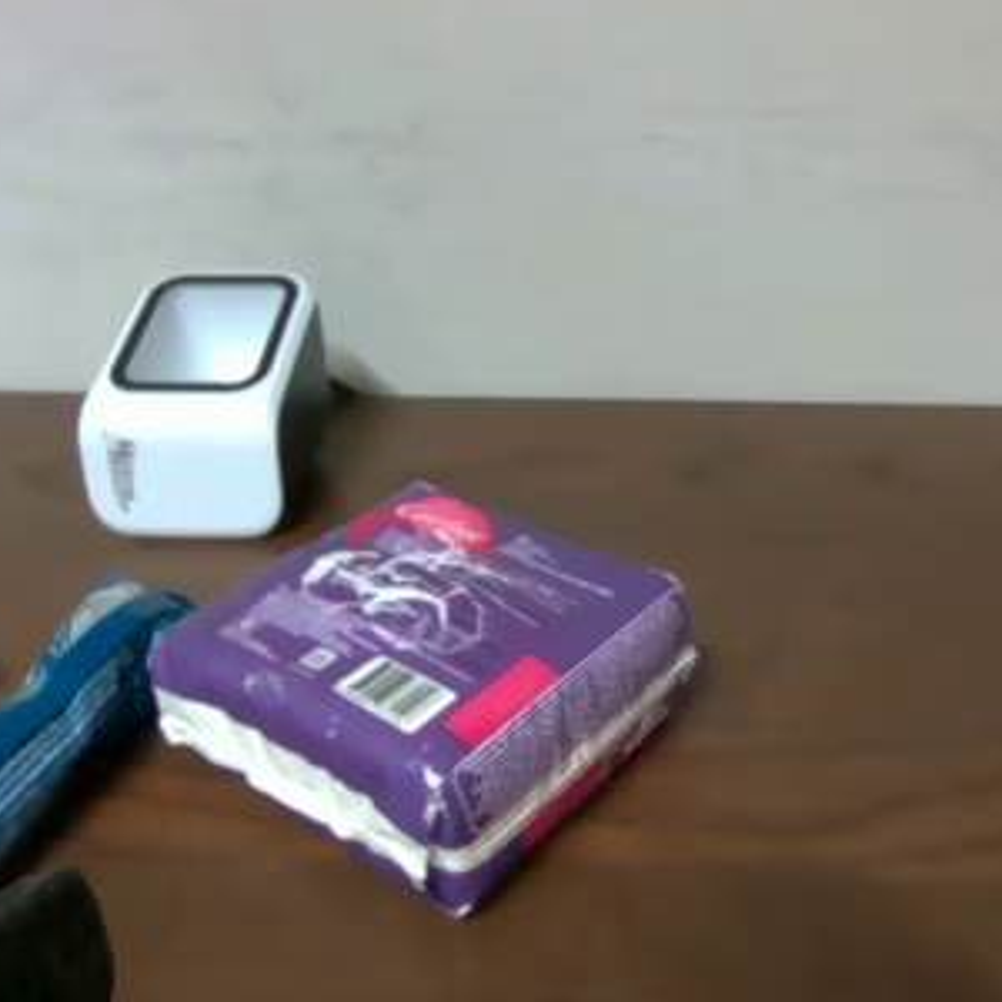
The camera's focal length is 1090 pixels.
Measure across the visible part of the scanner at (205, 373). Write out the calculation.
Physical size: about 12.3 cm
Edge pixels: (205, 275), (205, 536)
Size in the image = 536 - 275 = 261 px
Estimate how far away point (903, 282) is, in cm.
55.2
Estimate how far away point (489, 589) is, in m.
0.333
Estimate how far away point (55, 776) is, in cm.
32.1
